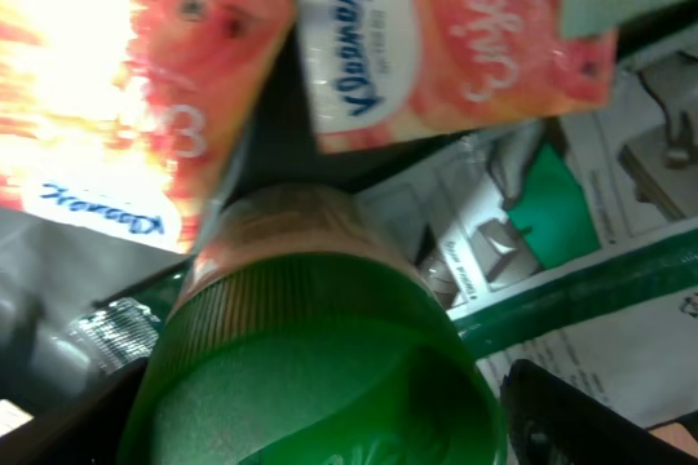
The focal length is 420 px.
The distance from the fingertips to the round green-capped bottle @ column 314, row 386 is 2.9 cm.
